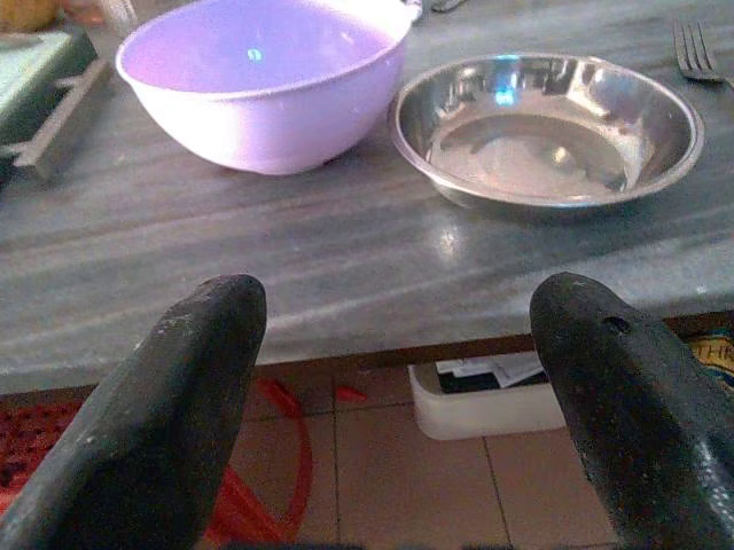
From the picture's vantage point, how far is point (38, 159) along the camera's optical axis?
249mm

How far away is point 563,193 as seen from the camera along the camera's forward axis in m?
0.219

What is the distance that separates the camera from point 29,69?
32.6 centimetres

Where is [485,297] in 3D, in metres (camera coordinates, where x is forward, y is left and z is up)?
(0.182, -0.045, -0.009)

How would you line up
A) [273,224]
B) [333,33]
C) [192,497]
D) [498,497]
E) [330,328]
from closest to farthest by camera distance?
1. [192,497]
2. [330,328]
3. [273,224]
4. [333,33]
5. [498,497]

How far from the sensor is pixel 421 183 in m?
0.230

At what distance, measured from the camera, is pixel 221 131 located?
0.193 m

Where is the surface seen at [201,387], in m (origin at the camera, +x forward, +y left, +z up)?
(0.066, 0.024, -0.016)

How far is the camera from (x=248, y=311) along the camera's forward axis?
0.092m

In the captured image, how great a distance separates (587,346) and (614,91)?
21.1 cm

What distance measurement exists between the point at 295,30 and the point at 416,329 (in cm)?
20.0

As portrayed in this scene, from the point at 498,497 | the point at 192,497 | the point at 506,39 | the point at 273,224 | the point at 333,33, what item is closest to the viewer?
the point at 192,497

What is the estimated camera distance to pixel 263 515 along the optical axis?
0.579 m

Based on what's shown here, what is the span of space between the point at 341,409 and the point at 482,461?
279 millimetres

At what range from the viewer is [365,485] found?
2.687 feet

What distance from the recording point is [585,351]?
3.16 inches

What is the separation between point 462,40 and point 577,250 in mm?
231

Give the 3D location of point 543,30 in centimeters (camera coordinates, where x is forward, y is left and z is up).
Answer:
(35.2, -13.1, 18.6)

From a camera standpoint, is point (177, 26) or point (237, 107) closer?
point (237, 107)

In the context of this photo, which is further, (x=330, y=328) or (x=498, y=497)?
(x=498, y=497)

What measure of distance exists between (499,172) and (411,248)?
2.73 inches

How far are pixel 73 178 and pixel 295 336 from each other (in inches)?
7.09

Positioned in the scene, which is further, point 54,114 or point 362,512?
point 362,512
